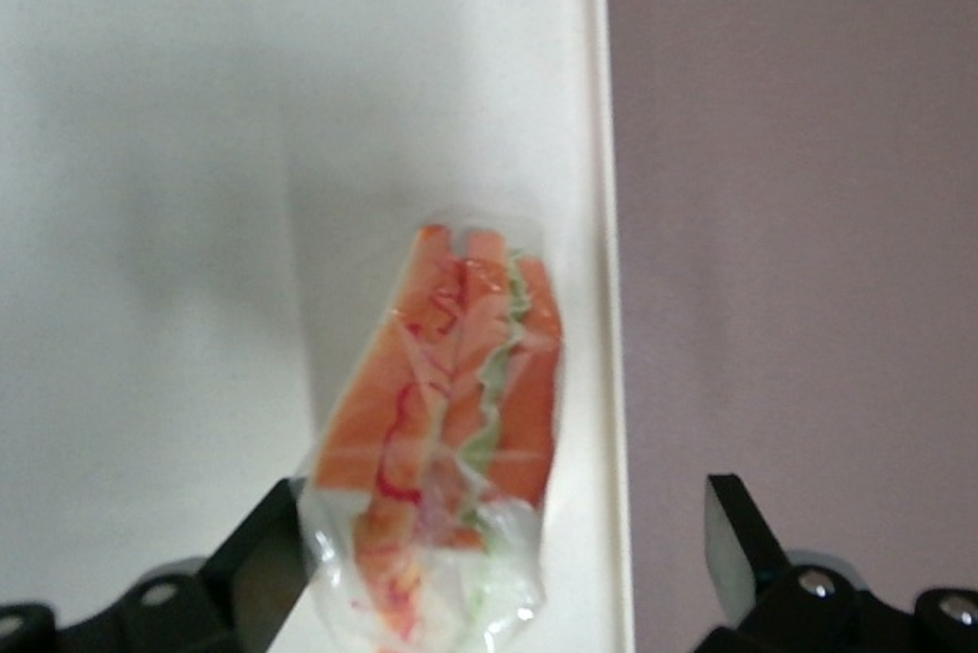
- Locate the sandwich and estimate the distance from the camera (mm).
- [451, 410], 148 millimeters
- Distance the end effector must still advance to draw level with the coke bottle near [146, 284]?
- I can't find the coke bottle in this picture.
